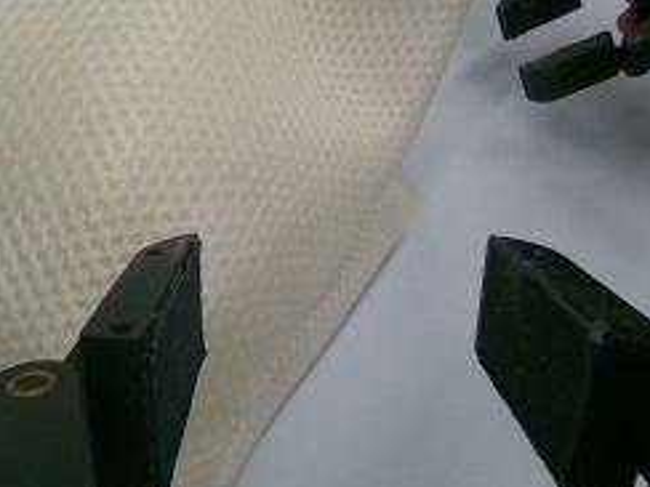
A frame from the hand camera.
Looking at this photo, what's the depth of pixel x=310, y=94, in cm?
Approximately 18.9 cm
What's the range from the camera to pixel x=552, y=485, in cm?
Approximately 22.9 cm
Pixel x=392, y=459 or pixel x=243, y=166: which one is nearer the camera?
Pixel x=243, y=166
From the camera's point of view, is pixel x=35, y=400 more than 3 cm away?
Yes
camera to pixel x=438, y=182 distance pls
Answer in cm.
Approximately 28.6 cm
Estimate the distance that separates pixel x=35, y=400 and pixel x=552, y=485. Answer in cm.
Approximately 22.0 cm
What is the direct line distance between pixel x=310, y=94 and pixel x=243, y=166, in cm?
Approximately 3.9 cm
